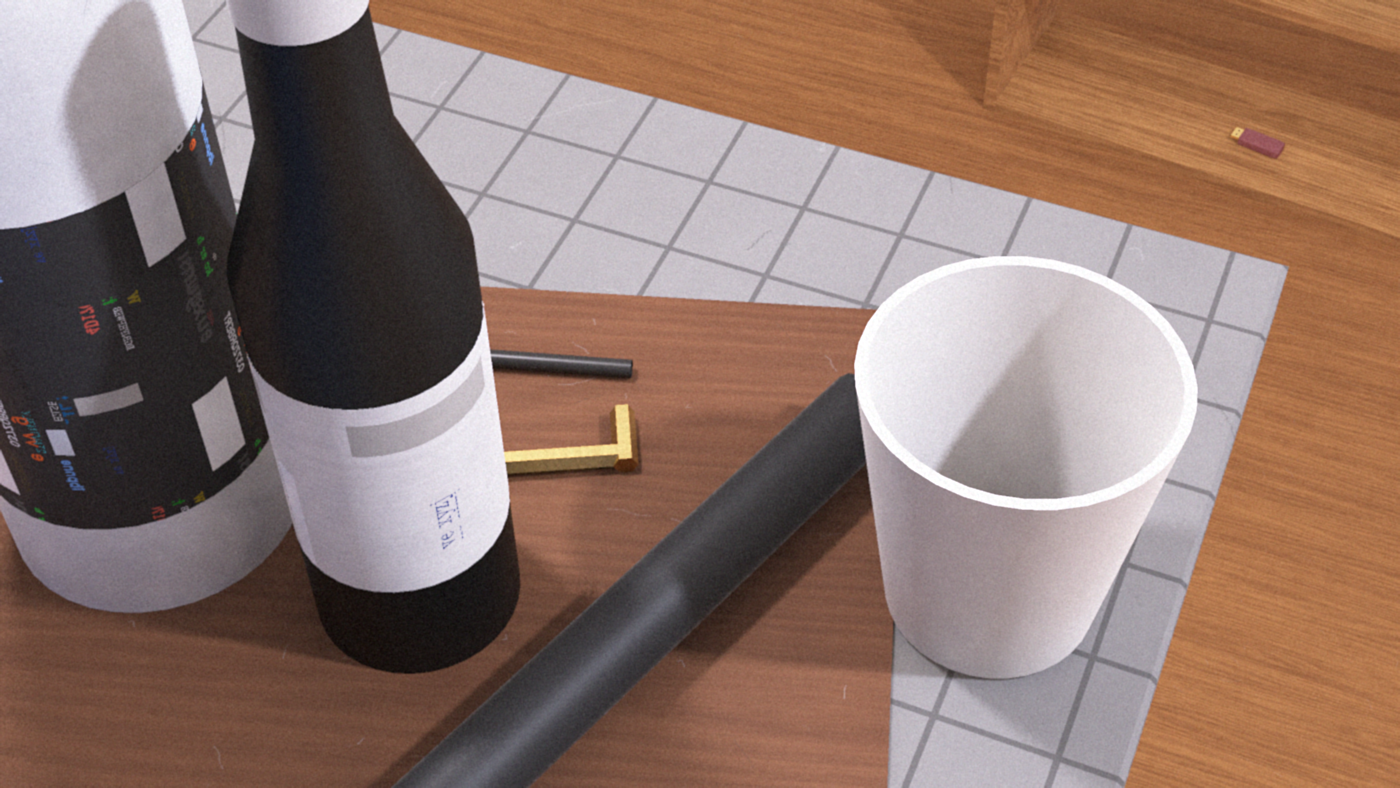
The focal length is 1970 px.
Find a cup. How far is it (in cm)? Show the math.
Location: (1019, 425)
Endpoints: (899, 629), (1084, 269)
Size in the image = sqrt((1084 - 899)**2 + (629 - 269)**2) = 405 px
Physical size ~ 11.5 cm
Depth = focal length * physical size / size in the image = 1970 * 11.5 / 405 = 55.9 cm
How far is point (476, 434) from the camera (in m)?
0.51
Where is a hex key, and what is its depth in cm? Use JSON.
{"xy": [586, 455], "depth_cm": 60.6}
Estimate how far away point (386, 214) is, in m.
0.45
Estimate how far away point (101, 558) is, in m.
0.56
